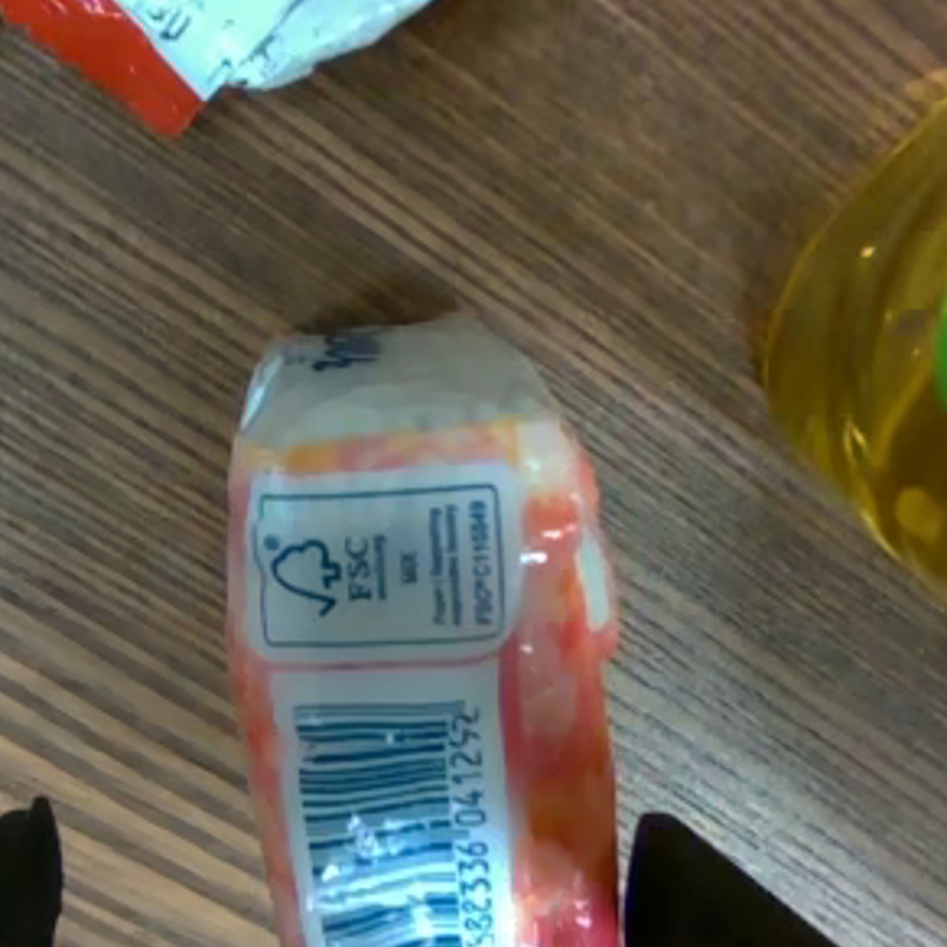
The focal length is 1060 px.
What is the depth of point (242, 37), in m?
0.098
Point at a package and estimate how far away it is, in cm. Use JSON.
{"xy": [421, 580], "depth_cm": 7.3}
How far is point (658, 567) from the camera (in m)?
0.129
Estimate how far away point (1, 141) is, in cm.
11.4
